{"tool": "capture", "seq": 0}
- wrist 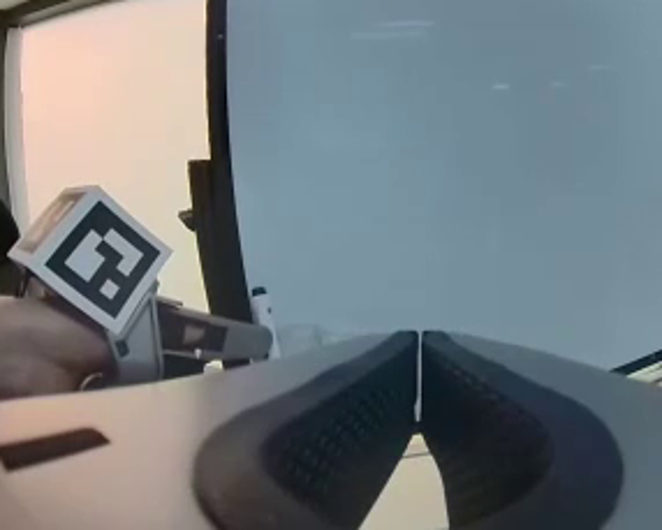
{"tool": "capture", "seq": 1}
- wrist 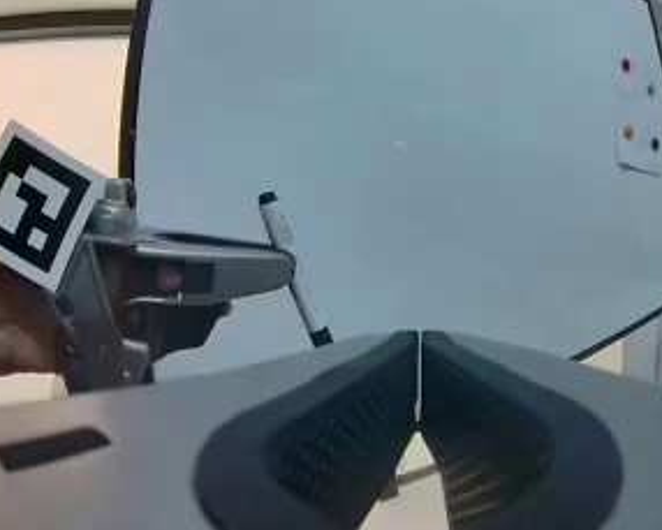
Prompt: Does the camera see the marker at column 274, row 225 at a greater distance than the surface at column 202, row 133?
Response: no

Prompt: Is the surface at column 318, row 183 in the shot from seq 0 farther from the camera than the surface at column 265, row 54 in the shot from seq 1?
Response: no

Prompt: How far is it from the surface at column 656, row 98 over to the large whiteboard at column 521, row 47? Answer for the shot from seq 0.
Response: 19.6 cm

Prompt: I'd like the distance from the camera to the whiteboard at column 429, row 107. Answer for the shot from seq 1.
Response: 45.5 cm

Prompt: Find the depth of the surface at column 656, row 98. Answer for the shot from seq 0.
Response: 26.2 cm

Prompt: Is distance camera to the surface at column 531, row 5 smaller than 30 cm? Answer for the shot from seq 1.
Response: no

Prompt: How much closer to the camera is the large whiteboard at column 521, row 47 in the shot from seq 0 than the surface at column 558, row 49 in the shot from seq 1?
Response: 22.2 cm

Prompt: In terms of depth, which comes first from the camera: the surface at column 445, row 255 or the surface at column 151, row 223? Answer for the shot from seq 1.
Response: the surface at column 151, row 223

